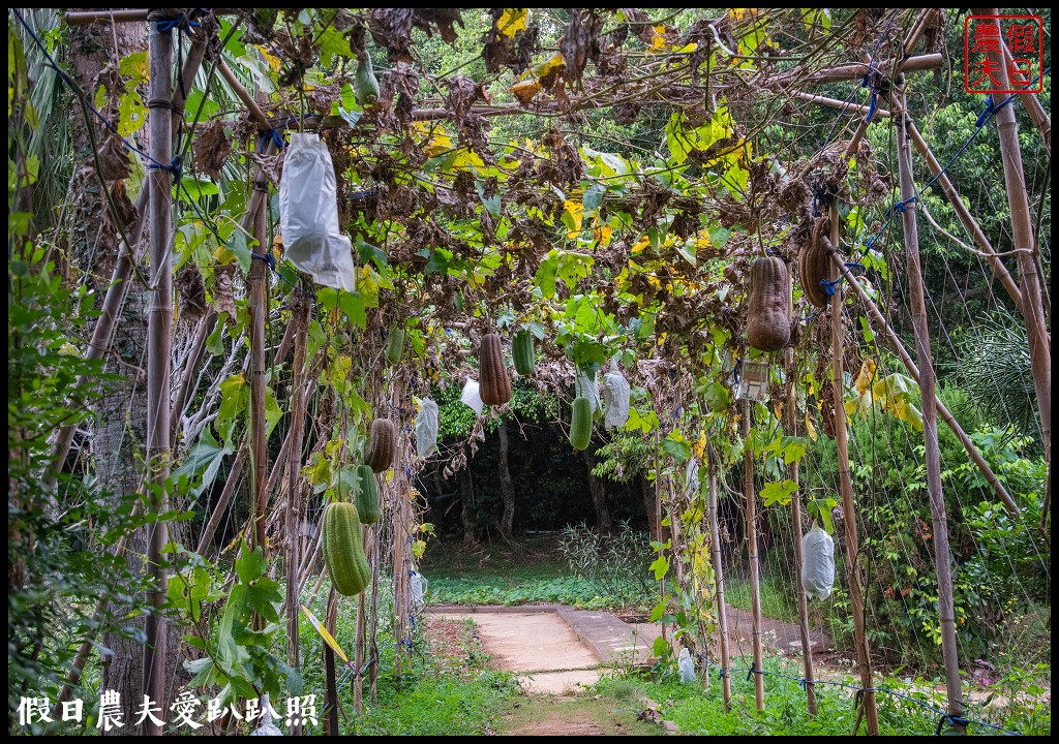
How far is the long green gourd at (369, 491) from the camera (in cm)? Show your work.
Edges: (364, 465), (369, 525)
Physical size ≈ 23.1 cm
Size in pixels = sqrt((369 - 364)^2 + (525 - 465)^2) = 60 px
Focal length ≈ 820 px
Distance from the camera = focal length * physical size / size in pixels = 820 * 23.1 / 60 = 315.7 cm
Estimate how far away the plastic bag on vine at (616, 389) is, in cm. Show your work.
Edges: (613, 359), (619, 427)
Physical size ≈ 37.6 cm
Size in pixels = sqrt((619 - 613)^2 + (427 - 359)^2) = 68 px
Distance from the camera = focal length * physical size / size in pixels = 820 * 37.6 / 68 = 453.4 cm
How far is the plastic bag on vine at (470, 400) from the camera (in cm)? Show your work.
Edges: (469, 378), (477, 417)
Physical size ≈ 23.6 cm
Size in pixels = sqrt((477 - 469)^2 + (417 - 378)^2) = 40 px
Distance from the camera = focal length * physical size / size in pixels = 820 * 23.6 / 40 = 483.8 cm
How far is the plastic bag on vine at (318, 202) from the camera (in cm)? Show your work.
Edges: (292, 133), (327, 287)
Physical size ≈ 34.7 cm
Size in pixels = sqrt((327 - 292)^2 + (287 - 133)^2) = 158 px
Distance from the camera = focal length * physical size / size in pixels = 820 * 34.7 / 158 = 180.1 cm
